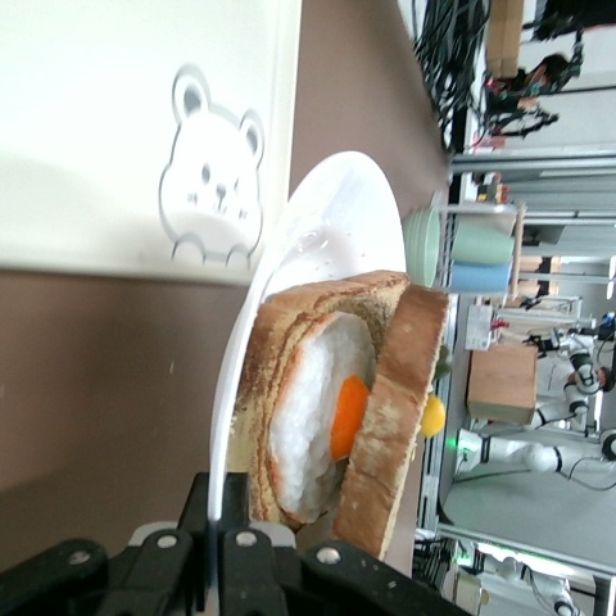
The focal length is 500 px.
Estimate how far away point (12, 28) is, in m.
0.169
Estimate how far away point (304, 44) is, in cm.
39.2
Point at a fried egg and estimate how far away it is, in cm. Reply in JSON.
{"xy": [330, 372], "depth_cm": 18.9}
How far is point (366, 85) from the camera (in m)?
0.552
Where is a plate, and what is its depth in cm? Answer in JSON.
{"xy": [339, 225], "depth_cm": 22.4}
